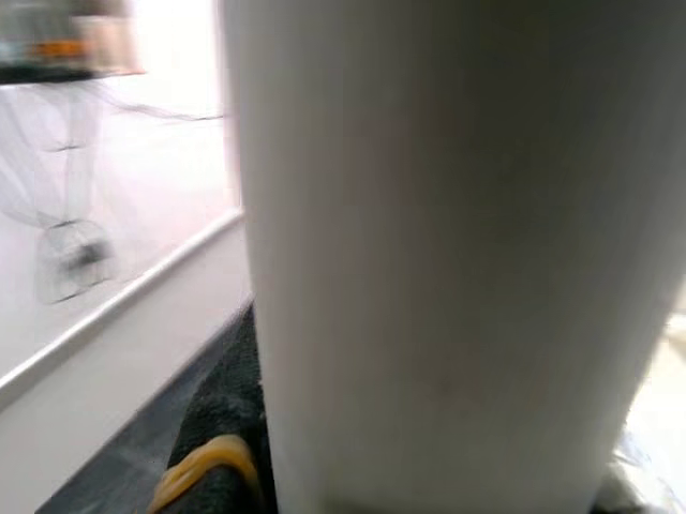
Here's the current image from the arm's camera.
1. Range to the spot at pixel column 649, row 254 (metres)? Format: JSON
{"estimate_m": 0.051}
2. Does the gap between the lens and the spot at pixel column 344, row 180 exceed 0.04 m? Format: JSON
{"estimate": true}
3. Can you tell if the spot at pixel column 508, row 25 is more than 0.06 m away from the camera? Format: JSON
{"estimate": false}
4. What's the straight distance from the spot at pixel column 344, row 180 over to the spot at pixel column 285, row 333 (metres)? Format: JSON
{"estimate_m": 0.025}
5. From the camera, how far is the spot at pixel column 285, row 333 (metres)? Format: JSON
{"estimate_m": 0.063}
